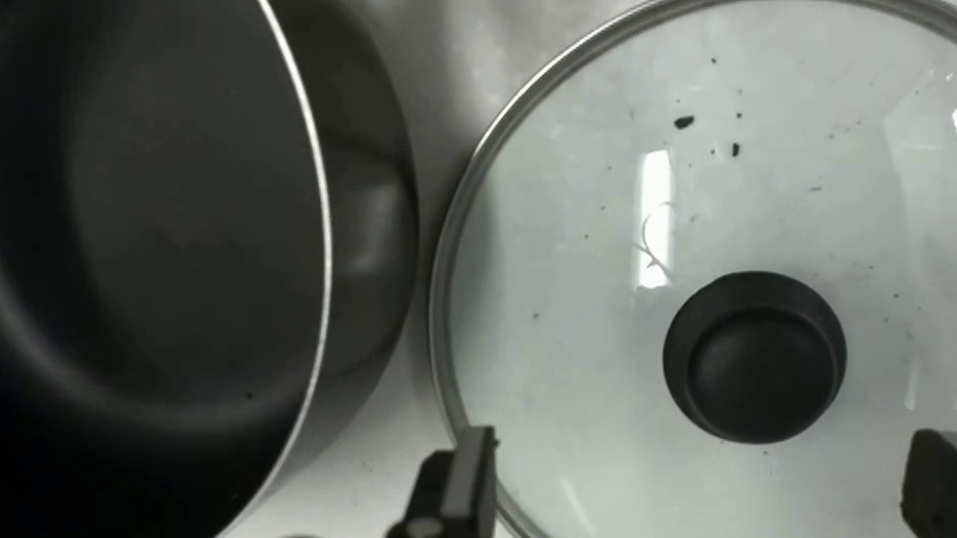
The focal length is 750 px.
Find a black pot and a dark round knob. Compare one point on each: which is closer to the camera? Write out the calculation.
Black pot: at (162, 228), depth ≈ 32.6 cm
Dark round knob: at (757, 339), depth ≈ 25.0 cm
Comparison: 25.0 < 32.6
Closer to the camera: dark round knob
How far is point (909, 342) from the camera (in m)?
0.280
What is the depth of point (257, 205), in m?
0.315
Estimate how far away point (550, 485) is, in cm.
32.3
